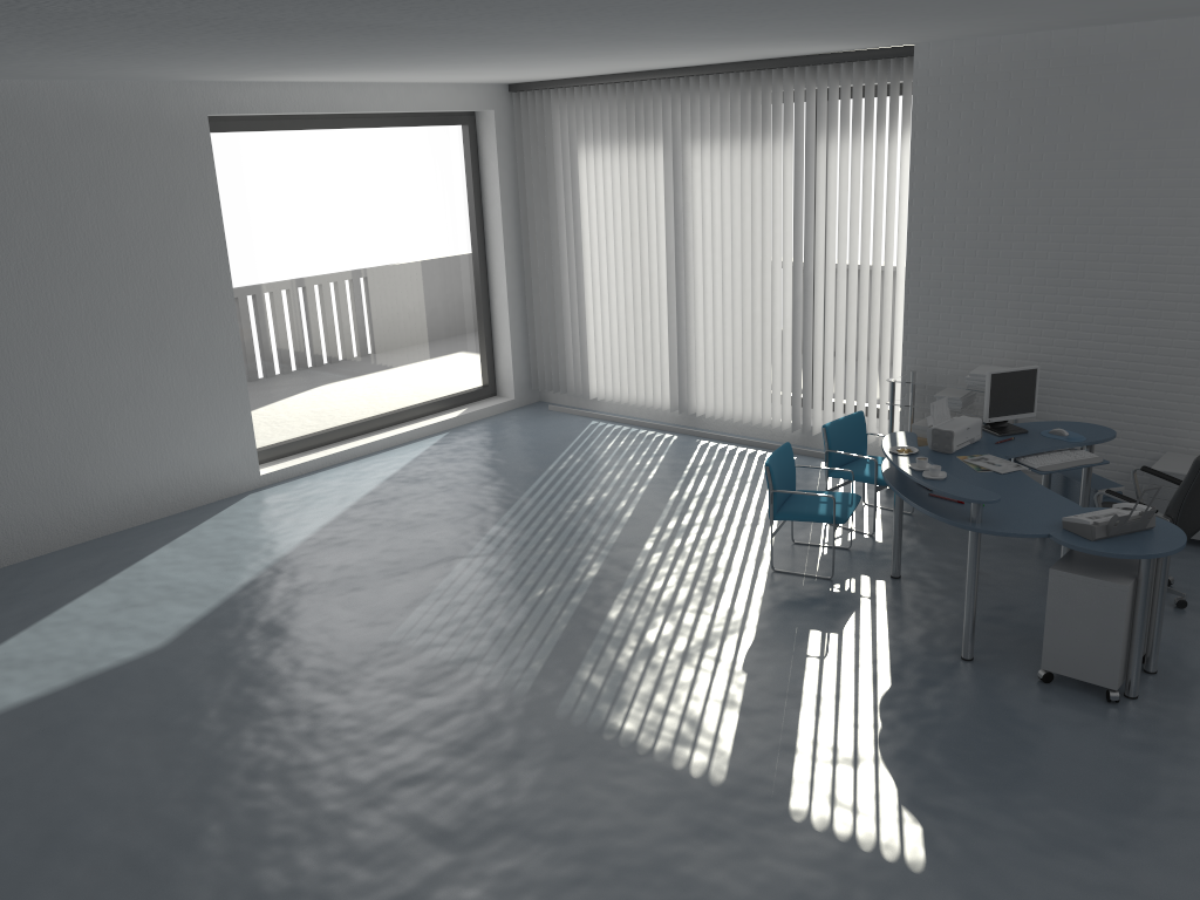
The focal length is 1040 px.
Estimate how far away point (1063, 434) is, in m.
6.454
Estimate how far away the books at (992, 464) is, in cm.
598.3
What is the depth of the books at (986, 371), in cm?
740.1
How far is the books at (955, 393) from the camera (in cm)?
760.8
